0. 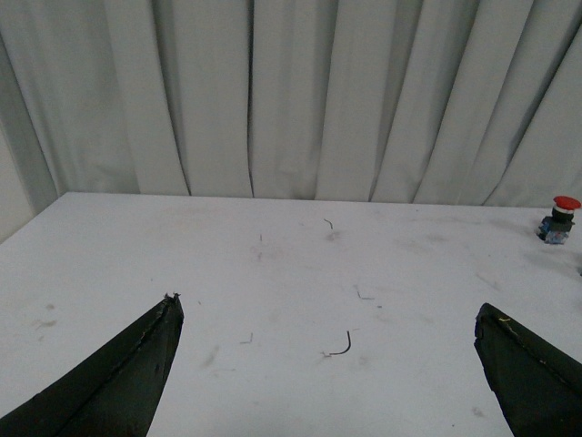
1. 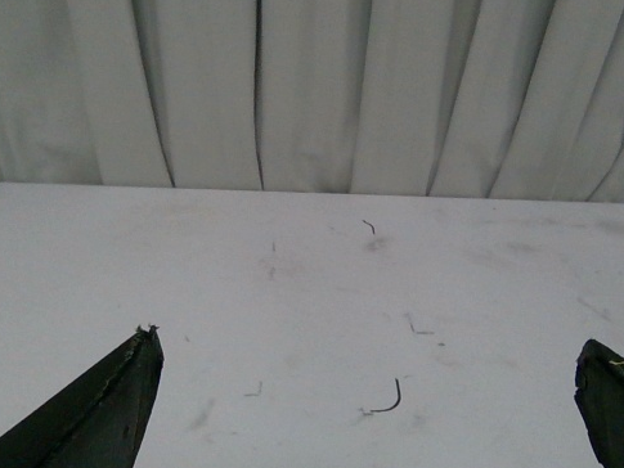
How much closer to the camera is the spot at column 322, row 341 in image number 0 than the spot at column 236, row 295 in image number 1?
10.2 centimeters
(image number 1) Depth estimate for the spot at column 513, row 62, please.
~57.7 centimeters
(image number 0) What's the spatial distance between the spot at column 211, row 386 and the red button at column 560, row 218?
~58.9 centimeters
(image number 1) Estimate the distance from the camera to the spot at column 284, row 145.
~64.7 centimeters
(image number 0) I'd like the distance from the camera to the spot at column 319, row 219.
~64.1 centimeters
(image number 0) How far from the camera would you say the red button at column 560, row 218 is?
~58.3 centimeters
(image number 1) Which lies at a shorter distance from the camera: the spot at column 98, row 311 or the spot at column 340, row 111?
the spot at column 98, row 311
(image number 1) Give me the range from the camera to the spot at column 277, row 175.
~67.8 centimeters
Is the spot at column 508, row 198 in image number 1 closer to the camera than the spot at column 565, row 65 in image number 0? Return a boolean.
false
